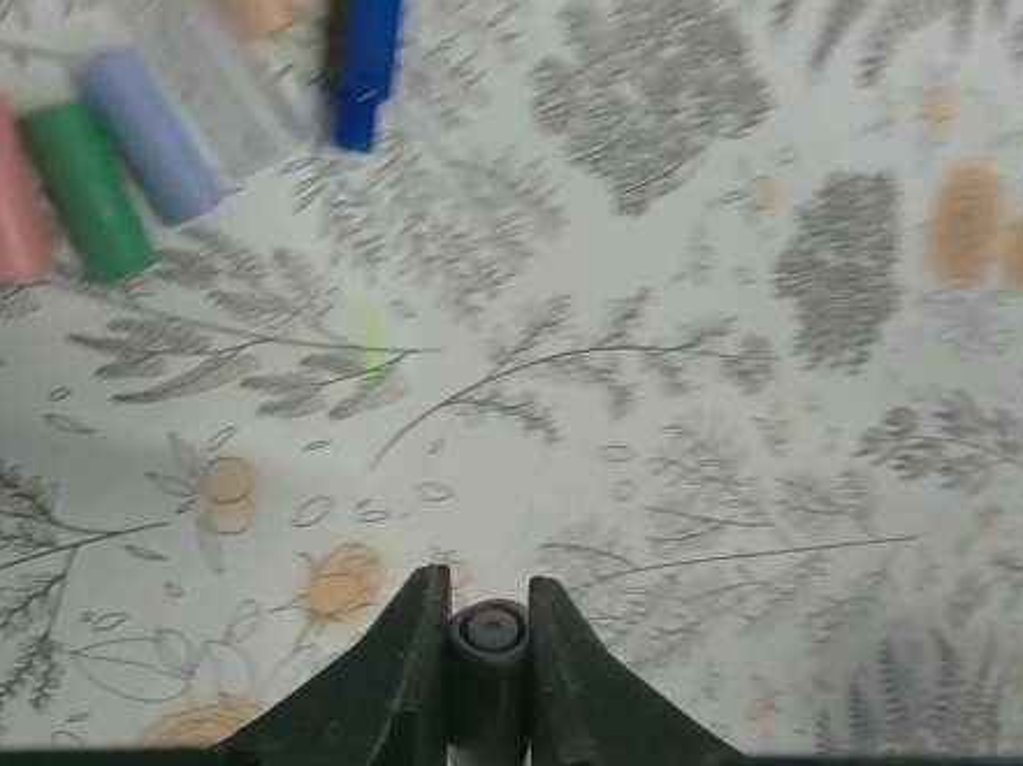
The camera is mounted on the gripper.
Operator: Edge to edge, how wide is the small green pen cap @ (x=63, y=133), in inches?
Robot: Best guess: 0.5 in.
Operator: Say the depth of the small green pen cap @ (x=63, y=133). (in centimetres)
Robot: About 15.5 cm.
